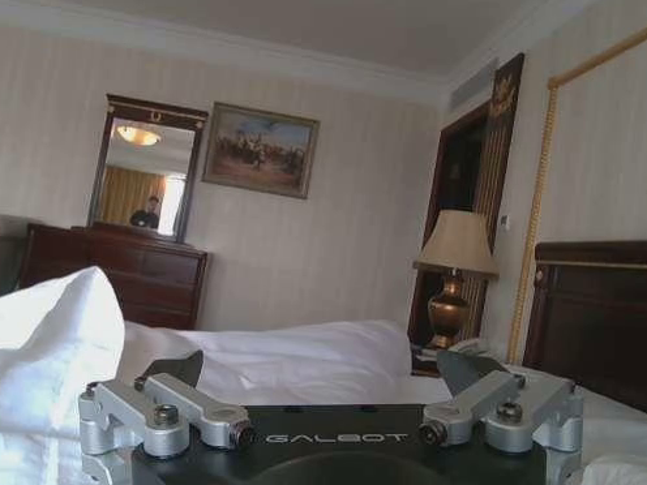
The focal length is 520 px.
Of the spot at column 530, row 58 and the spot at column 570, row 274, nearest the camera position is the spot at column 570, row 274.
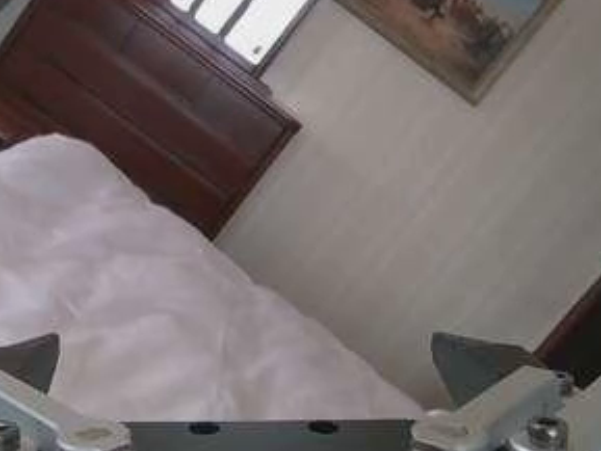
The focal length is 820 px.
Of the spot at column 127, row 67 and the spot at column 583, row 63, nearest the camera position is the spot at column 127, row 67.
